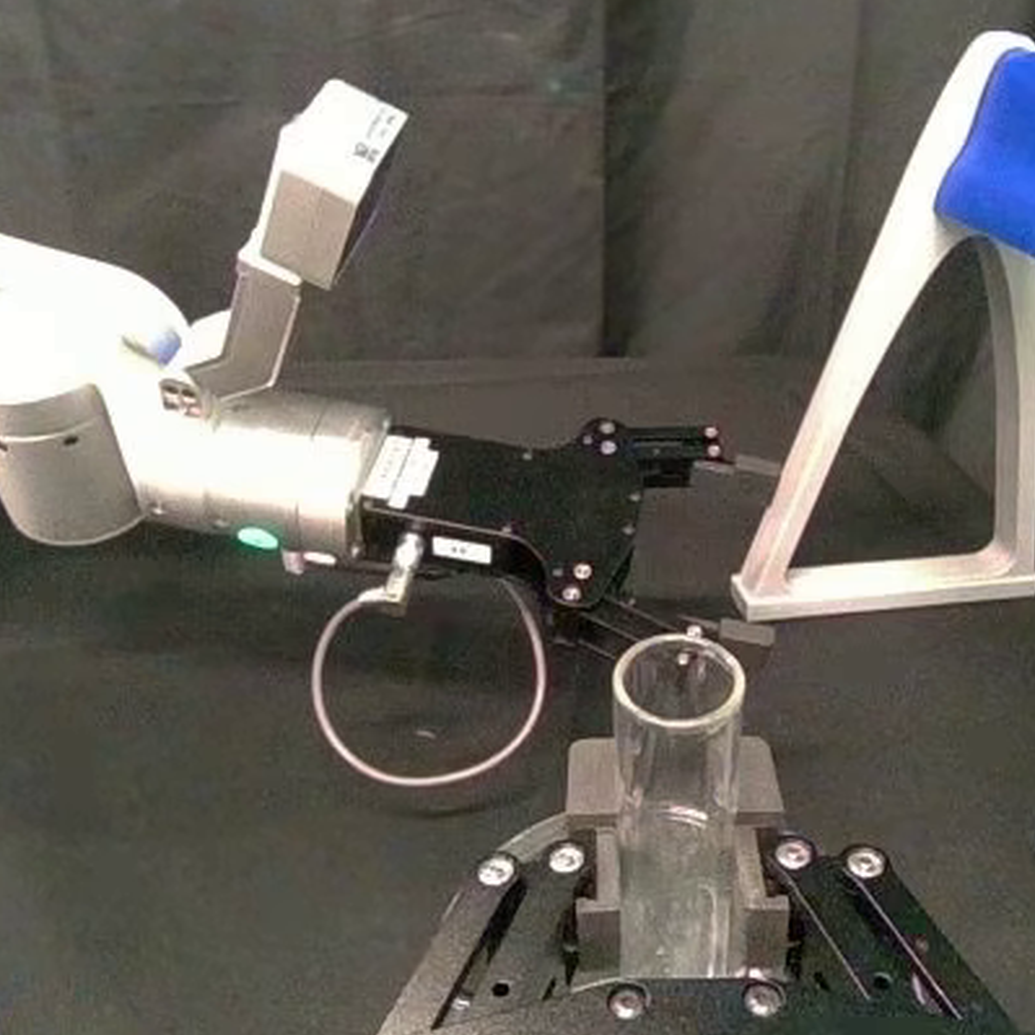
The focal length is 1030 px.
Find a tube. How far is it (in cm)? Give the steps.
Location: (678, 683)
Endpoints: (621, 806), (735, 806)
Apparent size = 735 - 621 = 114 px
Real size: about 1.5 cm
Depth = focal length * real size / apparent size = 1030 * 1.5 / 114 = 13.6 cm
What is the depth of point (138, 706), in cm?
42.8
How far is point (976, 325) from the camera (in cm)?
84.5
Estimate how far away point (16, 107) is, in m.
0.699
